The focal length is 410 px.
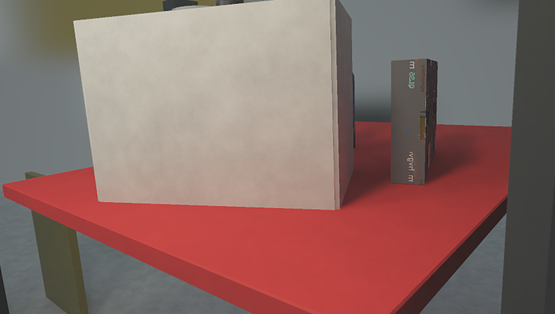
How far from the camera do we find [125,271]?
2330mm

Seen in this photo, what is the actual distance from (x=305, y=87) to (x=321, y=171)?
12.1 centimetres

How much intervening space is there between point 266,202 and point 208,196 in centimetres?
9.5

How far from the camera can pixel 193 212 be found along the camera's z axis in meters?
0.61

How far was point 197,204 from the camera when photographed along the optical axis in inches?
25.33

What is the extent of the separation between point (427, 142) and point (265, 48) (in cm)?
33.7

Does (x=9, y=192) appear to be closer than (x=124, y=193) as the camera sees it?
No

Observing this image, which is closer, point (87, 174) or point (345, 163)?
point (345, 163)

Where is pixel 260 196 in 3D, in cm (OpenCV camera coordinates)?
(-2.5, 6.0, 61.3)

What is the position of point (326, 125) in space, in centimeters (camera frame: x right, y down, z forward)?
(6.8, -4.4, 56.6)

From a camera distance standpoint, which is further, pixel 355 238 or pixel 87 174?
pixel 87 174

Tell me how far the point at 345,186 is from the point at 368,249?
223mm

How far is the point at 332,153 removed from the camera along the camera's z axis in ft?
1.88

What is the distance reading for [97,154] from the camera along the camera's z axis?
2.208 ft

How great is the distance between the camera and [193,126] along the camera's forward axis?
0.62 meters

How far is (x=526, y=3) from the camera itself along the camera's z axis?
0.20 metres

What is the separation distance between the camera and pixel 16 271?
2393 mm

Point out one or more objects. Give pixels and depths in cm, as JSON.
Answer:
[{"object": "box", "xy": [413, 120], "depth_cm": 67.7}]
